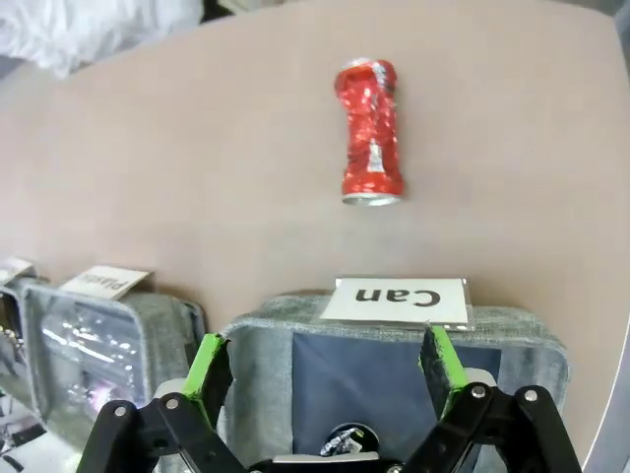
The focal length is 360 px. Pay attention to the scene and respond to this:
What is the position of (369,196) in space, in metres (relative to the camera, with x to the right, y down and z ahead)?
(0.044, -0.038, 0.283)

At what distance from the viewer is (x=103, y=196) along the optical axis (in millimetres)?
435

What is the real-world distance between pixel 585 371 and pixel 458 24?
368mm

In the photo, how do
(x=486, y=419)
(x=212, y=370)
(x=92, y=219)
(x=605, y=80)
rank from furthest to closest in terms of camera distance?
(x=92, y=219)
(x=605, y=80)
(x=212, y=370)
(x=486, y=419)

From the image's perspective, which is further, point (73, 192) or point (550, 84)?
point (73, 192)

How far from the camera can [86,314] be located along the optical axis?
44.4 centimetres

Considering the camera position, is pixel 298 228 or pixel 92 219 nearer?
pixel 298 228

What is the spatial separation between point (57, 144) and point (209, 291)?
388 mm

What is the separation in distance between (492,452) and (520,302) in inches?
6.11

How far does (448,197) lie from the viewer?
306mm

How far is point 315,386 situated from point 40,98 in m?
0.682

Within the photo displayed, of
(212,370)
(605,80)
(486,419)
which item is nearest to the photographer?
(486,419)

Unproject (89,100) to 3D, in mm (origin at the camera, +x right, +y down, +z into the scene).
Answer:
(-349, -222, 446)

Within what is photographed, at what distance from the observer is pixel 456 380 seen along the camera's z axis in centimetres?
11.5

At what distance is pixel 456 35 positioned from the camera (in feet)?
0.961

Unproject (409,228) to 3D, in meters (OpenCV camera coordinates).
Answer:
(0.085, -0.014, 0.318)

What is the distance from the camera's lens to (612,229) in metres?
0.256

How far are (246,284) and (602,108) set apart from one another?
41.2 centimetres

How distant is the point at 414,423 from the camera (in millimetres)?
315

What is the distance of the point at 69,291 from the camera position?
14.27 inches

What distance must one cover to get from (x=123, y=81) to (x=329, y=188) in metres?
0.346

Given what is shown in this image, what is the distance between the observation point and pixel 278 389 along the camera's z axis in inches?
13.87
